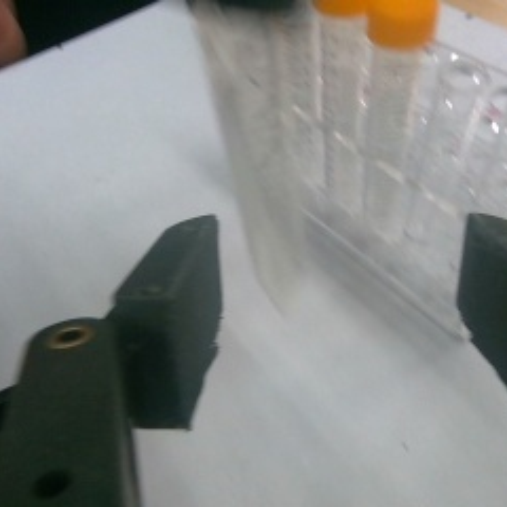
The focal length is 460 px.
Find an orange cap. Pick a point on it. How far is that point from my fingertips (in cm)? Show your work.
Where the fingertips would meet: pixel (344, 280), depth ~ 11.2 cm
Orange cap: pixel (412, 36), depth ~ 13.4 cm
Ahead = object depth - fingertip depth = 13.4 - 11.2 = 2.2 cm
Right of the fingertips ~ 2.2 cm
Down from the fingertips ~ -7.0 cm
Distance = sqrt(ahead**2 + right**2 + down**2) = sqrt(2.2**2 + 2.2**2 + (-7.0)**2) = 7.7 cm
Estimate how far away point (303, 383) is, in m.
0.19
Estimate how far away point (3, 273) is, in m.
0.23
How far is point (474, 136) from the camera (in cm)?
17.6
